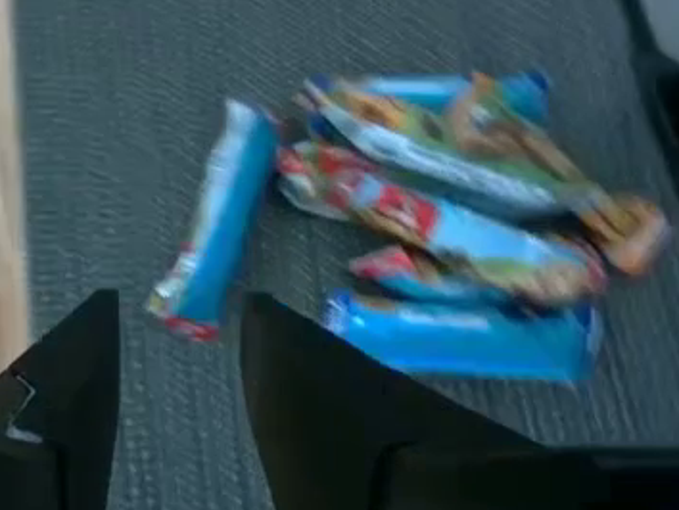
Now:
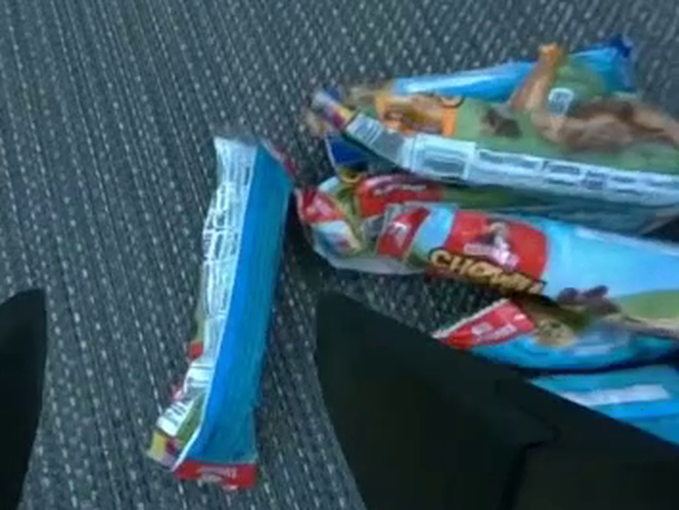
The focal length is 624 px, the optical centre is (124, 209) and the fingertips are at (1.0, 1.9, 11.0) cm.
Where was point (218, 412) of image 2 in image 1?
[198, 288]
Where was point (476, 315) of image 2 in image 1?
[379, 255]
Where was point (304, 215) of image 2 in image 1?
[279, 166]
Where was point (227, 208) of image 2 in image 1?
[227, 153]
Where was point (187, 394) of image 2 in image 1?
[178, 273]
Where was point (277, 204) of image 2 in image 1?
[263, 154]
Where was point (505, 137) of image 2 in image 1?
[431, 137]
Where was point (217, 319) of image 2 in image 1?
[208, 228]
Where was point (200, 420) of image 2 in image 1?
[185, 292]
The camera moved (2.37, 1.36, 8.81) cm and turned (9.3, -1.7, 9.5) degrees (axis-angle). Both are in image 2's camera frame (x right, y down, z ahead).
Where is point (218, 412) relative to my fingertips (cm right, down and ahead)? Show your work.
In image 1: (198, 288)
Lens distortion: small
Without the rotation = (198, 288) rotated by (-9.3, 1.7, -9.5) degrees = (241, 379)
Parallax in y = 379 - 412 = -33 px
Pixels from centre = 379 - 209 = 170 px
Depth = (focal length * move down - pixels from centre * move ahead) / parallax = (624 * 1.36 - 170 * 8.81) / (-33) = (848.64 - 1497.7) / (-33) = -649.06 / (-33) = 19.7 cm
Right of the camera = (x - centre x) * depth / focal length = (218 - 124) * 19.7 / 624 = 3.0 cm
Down from the camera = (y - centre y) * depth / focal length = (412 - 209) * 19.7 / 624 = 6.4 cm
Offset = (right, down, depth) - fingertips = (3.0, 6.4, 19.7) - (1.0, 1.9, 11.0) = (2.0, 4.5, 8.7) cm
Between the fingers? no
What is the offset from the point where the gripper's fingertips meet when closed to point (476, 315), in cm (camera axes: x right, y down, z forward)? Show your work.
In image 1: (379, 255)
Lens distortion: small
Without the rotation = (379, 255) rotated by (-9.3, 1.7, -9.5) degrees = (419, 313)
Parallax in x = 419 - 476 = -57 px
Pixels from centre = 419 - 124 = 295 px
Depth = (focal length * move right - pixels from centre * move ahead) / parallax = (624 * 2.37 - 295 * 8.81) / (-57) = (1478.88 - 2598.95) / (-57) = -1120.07 / (-57) = 19.7 cm
Right of the camera: about 11.3 cm
Down from the camera: about 3.4 cm
Offset = (right, down, depth) - fingertips = (11.3, 3.4, 19.7) - (1.0, 1.9, 11.0) = (10.3, 1.5, 8.7) cm
Between the fingers? no
